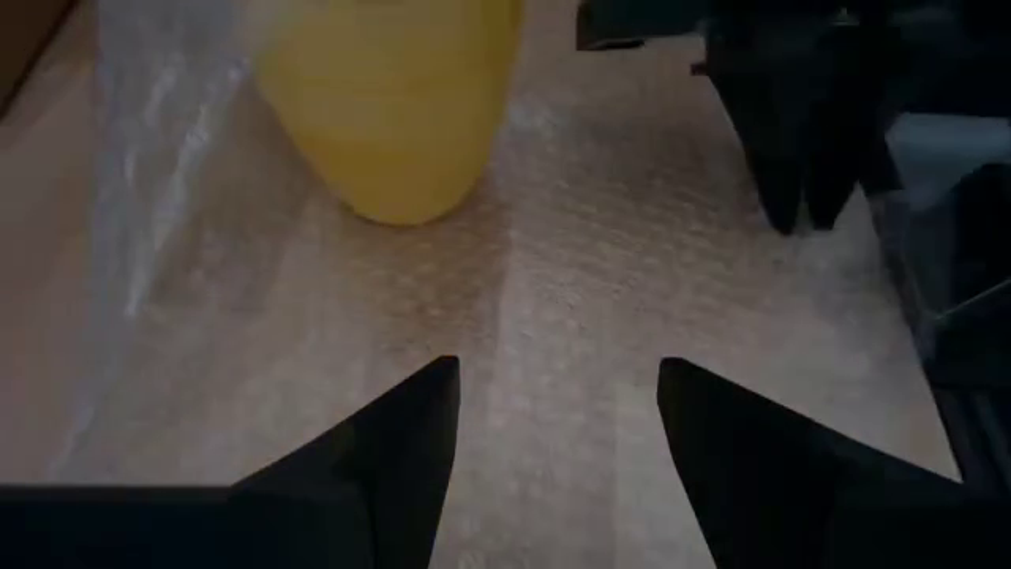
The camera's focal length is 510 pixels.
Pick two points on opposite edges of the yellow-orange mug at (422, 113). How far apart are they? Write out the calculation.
True span ≈ 7.5 cm
Edge pixels: (277, 113), (503, 113)
Span in the image = 503 - 277 = 226 px
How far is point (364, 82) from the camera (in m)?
0.142
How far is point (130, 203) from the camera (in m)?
0.209
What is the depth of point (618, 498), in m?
0.163
